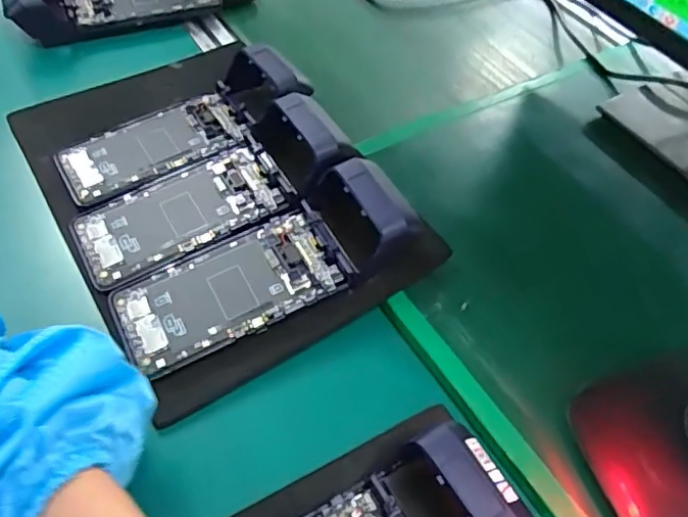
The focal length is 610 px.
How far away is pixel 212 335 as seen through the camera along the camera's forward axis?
414 millimetres

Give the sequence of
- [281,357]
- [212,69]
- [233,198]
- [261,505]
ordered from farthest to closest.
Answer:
[212,69], [233,198], [281,357], [261,505]

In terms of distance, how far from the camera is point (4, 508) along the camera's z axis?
0.260 m

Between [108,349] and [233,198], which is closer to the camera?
[108,349]

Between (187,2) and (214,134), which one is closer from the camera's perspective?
(214,134)

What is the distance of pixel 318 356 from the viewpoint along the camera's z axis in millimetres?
447

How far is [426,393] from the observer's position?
0.458 meters

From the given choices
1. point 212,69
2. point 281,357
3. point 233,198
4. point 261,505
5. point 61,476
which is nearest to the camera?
point 61,476

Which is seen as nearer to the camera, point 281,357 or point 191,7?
point 281,357

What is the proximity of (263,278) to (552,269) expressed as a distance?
0.228 meters

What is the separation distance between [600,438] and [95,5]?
614mm

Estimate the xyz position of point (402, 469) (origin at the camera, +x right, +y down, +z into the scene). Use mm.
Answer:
(37, 133, 388)

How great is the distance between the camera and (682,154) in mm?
635

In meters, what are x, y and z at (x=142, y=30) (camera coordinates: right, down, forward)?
(-0.216, -0.245, 0.635)

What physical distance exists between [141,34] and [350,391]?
445 mm

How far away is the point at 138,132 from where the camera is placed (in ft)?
1.726

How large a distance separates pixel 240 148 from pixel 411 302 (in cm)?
19.4

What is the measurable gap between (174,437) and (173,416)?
1.7 centimetres

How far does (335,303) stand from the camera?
441 mm

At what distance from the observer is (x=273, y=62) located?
52.9 centimetres

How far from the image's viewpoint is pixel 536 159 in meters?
0.576

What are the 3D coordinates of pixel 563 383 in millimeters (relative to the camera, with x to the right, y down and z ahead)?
(150, 86, 427)

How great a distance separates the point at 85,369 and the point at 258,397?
5.55 inches
